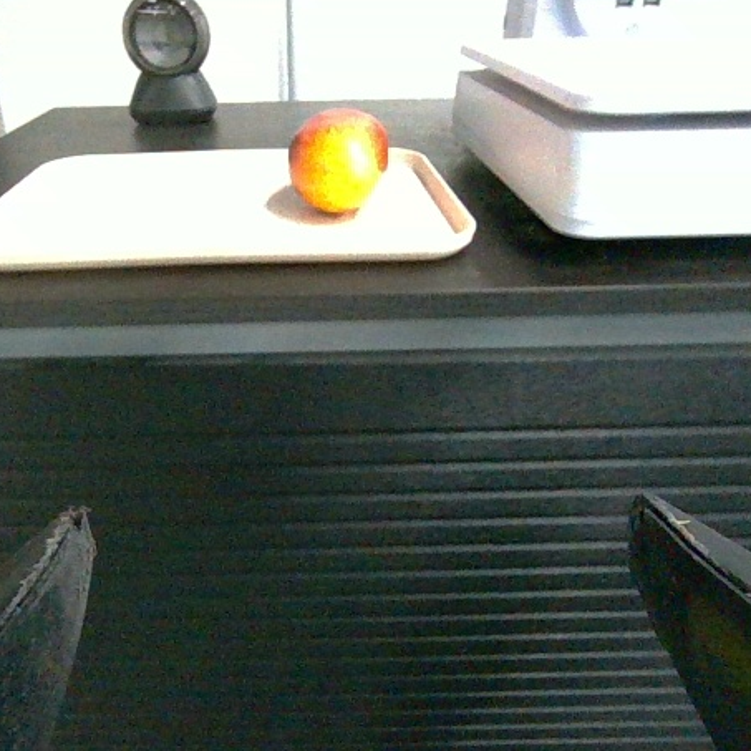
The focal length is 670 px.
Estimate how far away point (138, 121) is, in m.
0.734
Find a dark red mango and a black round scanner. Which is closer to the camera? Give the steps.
Dark red mango: pixel (337, 159), depth ≈ 40.2 cm
Black round scanner: pixel (168, 55), depth ≈ 71.5 cm
Compare the depths: 40.2 < 71.5
Closer: dark red mango
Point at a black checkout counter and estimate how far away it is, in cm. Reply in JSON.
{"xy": [249, 455], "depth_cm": 37.7}
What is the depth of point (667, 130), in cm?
32.2
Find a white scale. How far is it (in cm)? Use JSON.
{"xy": [649, 140], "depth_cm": 32.2}
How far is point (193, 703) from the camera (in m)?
0.471
